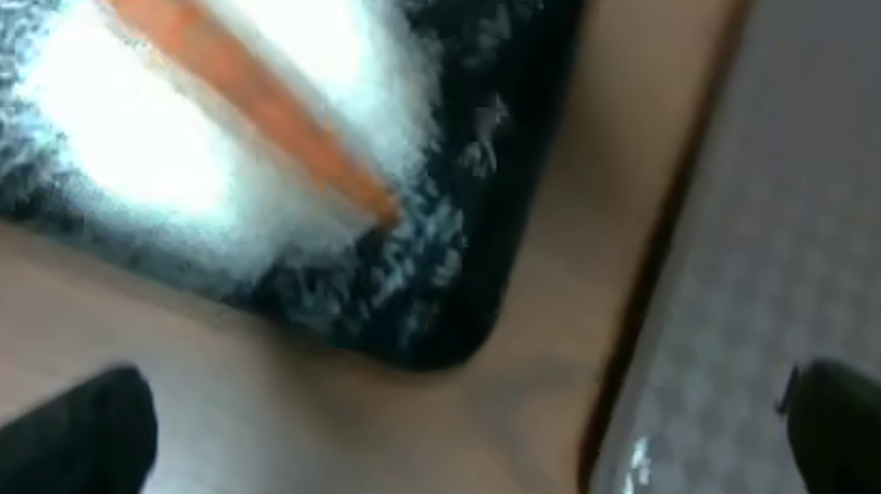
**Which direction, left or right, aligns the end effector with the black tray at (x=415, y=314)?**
left

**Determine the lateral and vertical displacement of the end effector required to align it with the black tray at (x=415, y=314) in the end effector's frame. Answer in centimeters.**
1.8 to the left / 9.0 down

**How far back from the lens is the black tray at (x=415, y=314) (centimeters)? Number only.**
24.9

